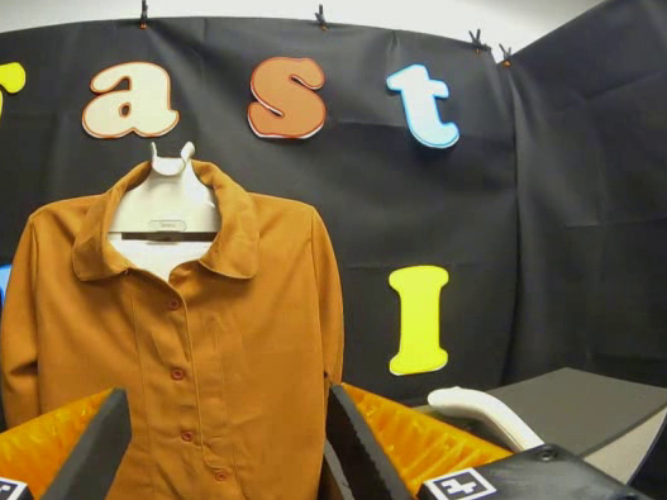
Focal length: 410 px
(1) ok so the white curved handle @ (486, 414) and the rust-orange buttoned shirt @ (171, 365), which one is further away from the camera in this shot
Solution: white curved handle
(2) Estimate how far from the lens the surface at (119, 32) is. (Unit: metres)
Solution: 0.823
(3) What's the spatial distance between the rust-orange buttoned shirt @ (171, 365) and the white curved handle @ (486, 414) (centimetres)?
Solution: 42.0
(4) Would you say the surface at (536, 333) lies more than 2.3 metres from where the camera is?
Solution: no
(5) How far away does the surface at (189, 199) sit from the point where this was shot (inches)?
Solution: 19.2
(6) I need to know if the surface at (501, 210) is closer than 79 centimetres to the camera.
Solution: no
